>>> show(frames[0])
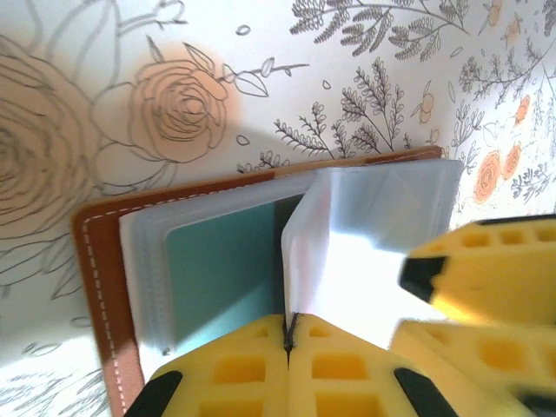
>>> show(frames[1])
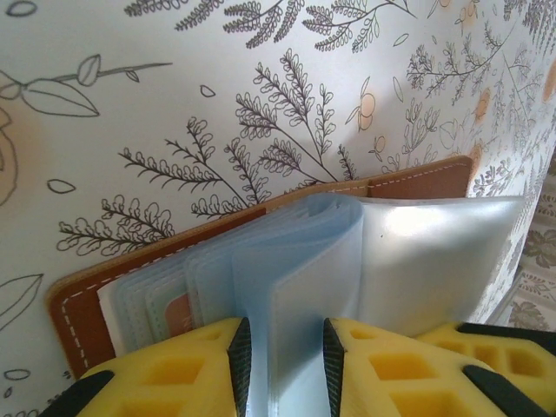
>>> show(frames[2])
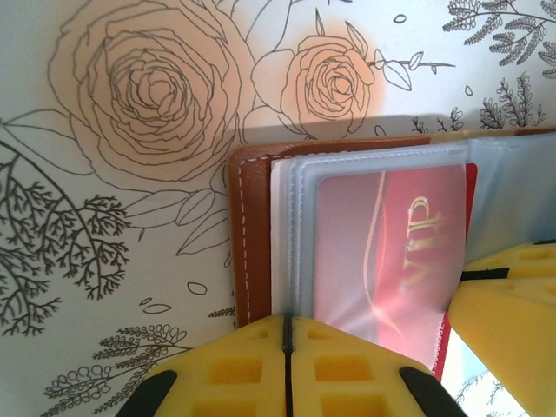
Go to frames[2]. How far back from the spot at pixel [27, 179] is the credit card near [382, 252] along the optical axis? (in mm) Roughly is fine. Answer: Roughly 30 mm farther from the camera.
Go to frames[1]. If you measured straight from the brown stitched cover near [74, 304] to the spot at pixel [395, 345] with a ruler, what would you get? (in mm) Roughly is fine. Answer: About 69 mm.
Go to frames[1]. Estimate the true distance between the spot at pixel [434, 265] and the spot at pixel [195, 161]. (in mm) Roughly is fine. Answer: About 107 mm, straight-line.
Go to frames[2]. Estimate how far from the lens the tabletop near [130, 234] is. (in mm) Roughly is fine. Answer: It's about 74 mm away.
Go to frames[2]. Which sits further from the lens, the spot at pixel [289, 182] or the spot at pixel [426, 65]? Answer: That would be the spot at pixel [426, 65].
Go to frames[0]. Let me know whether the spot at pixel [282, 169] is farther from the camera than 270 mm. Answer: No
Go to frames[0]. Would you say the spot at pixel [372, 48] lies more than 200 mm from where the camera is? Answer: No
